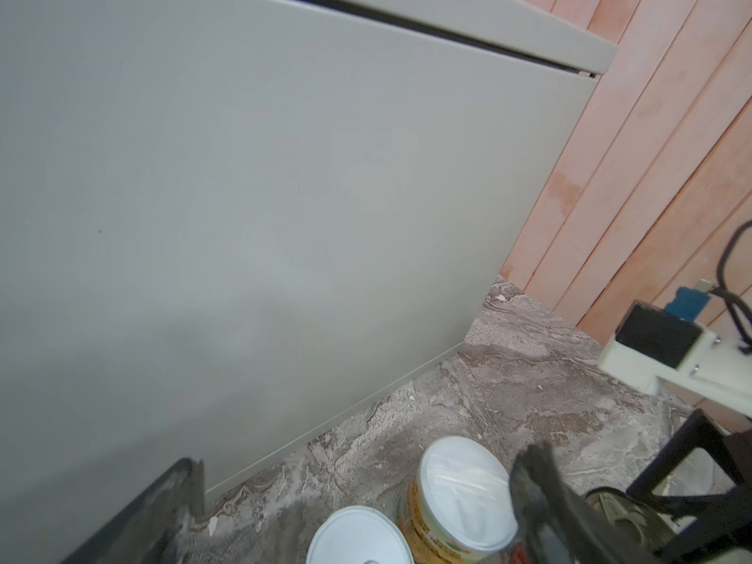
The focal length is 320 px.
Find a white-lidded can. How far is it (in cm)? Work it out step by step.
Location: (357, 535)
Edge pixels: (314, 534), (402, 534)
Size in the image = 402 - 314 = 88 px
Actual size ~ 6.4 cm
Depth = focal length * actual size / size in the image = 320 * 6.4 / 88 = 23.3 cm
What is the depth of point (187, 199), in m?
0.133
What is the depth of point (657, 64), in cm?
47.9
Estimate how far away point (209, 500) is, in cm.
27.5
